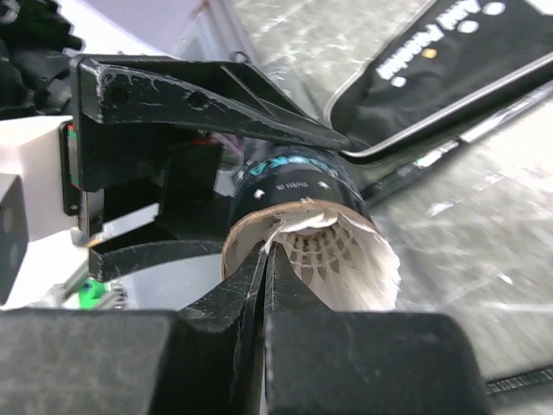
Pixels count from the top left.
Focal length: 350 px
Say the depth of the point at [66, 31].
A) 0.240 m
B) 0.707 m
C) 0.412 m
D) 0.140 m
A)
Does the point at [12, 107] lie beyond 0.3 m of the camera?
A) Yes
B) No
B)
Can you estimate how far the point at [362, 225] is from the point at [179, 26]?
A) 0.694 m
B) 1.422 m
A)
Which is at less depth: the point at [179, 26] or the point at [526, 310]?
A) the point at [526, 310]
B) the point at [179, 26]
A)
